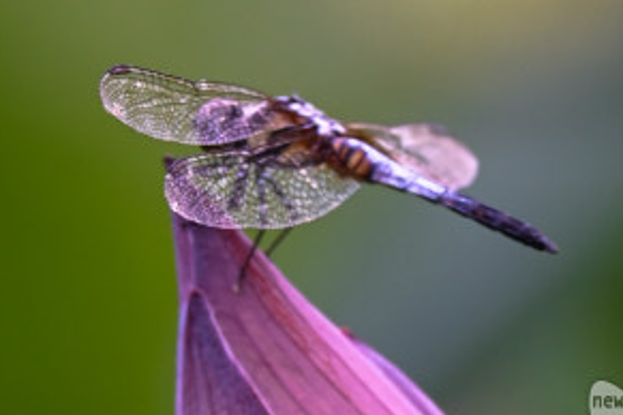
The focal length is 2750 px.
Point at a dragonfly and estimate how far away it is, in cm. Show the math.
Location: (290, 155)
Opposite edges: (105, 108), (555, 249)
Apparent size = sqrt((555 - 105)^2 + (249 - 108)^2) = 472 px
True size ≈ 5.3 cm
Distance = focal length * true size / apparent size = 2750 * 5.3 / 472 = 30.9 cm
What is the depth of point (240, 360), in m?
0.27
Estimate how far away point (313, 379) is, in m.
0.27
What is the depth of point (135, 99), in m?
0.33
